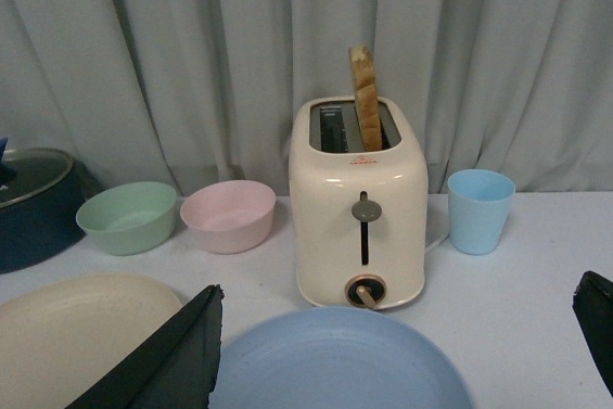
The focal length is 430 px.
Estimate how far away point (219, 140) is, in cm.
57.2
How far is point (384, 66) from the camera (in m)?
0.519
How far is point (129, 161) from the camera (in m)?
0.599
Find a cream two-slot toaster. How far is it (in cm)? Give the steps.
Pixel: (359, 201)
Opposite edges: (291, 202), (426, 202)
Size in the image = 426 − 291 = 135 px
Physical size ≈ 12.3 cm
Depth = focal length × physical size ÷ size in the image = 430 × 12.3 ÷ 135 = 39.2 cm
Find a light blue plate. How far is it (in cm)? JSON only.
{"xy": [335, 375], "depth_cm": 37.7}
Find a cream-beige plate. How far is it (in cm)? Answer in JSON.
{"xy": [67, 332], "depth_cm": 42.8}
